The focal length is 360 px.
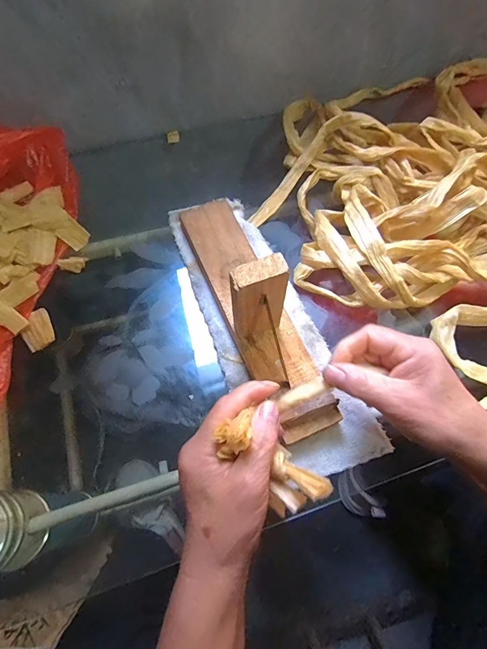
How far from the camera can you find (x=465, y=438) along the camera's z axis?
0.246 metres

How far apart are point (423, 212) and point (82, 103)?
0.420 metres

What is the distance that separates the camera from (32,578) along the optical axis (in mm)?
477

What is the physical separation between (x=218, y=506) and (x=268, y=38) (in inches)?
20.25

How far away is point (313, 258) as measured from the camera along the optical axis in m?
0.385

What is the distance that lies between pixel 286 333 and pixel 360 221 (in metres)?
0.146

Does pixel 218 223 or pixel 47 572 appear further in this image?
pixel 47 572

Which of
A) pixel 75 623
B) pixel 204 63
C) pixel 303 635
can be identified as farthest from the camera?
pixel 303 635

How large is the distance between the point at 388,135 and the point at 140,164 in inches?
13.64

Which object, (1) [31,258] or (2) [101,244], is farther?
(2) [101,244]

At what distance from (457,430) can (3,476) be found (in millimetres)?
459

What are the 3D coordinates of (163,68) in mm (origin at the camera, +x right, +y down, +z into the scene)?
(-96, -305, 426)

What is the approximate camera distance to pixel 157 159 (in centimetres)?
53.5

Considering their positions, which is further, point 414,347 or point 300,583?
point 300,583

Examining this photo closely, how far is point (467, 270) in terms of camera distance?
0.380m

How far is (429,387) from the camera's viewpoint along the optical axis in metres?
0.251

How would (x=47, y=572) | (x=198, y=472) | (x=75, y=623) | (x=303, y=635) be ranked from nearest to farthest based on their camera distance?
1. (x=198, y=472)
2. (x=75, y=623)
3. (x=47, y=572)
4. (x=303, y=635)

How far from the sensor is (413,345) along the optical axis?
0.859 feet

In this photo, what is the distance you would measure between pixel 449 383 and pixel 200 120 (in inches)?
18.13

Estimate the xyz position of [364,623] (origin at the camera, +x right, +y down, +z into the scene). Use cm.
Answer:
(21.7, 53.6, 64.1)

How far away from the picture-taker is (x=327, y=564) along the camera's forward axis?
0.708 metres

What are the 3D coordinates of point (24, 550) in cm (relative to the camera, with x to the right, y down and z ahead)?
(-24.1, 24.9, 39.5)

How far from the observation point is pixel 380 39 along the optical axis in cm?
48.6
